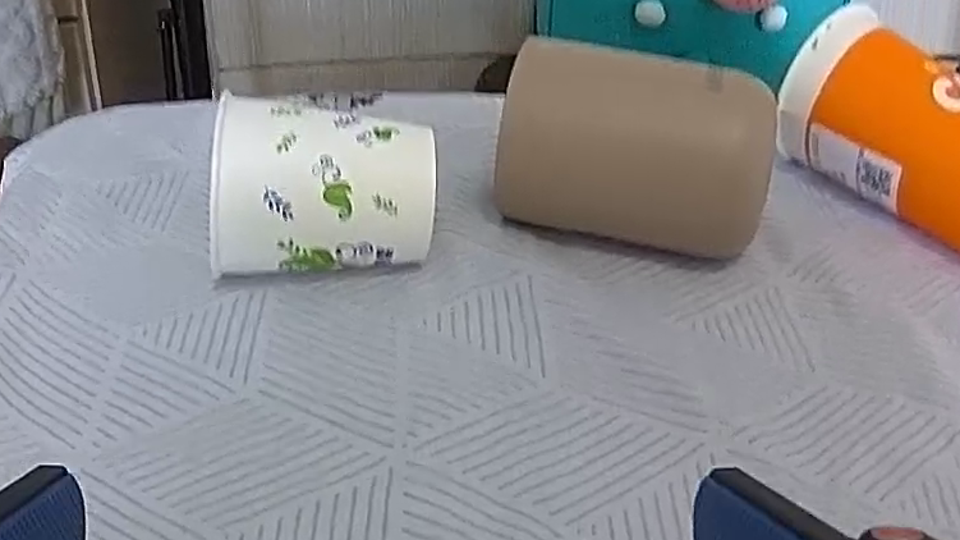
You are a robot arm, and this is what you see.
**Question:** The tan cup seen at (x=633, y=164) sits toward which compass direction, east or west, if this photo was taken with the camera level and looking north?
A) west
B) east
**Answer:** B)

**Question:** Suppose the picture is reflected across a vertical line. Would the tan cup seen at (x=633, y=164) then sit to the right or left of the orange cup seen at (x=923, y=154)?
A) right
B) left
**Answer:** A)

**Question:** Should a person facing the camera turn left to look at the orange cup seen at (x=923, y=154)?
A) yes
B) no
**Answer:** A)

